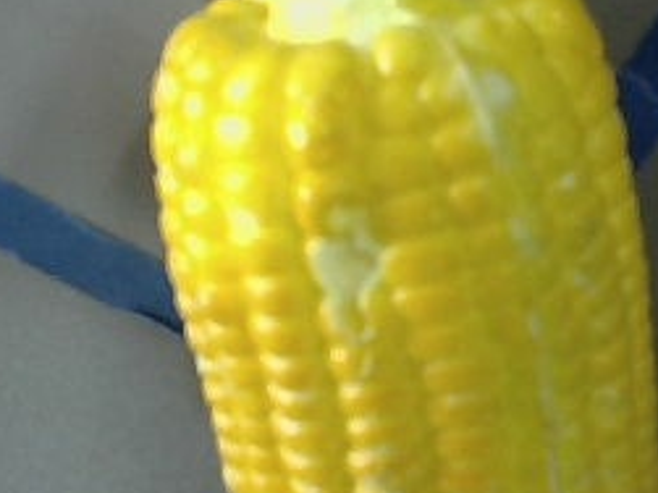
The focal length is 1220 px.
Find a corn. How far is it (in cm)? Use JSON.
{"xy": [402, 234], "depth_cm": 11.4}
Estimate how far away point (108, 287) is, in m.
0.170
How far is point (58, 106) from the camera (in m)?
0.160
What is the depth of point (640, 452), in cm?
13.7
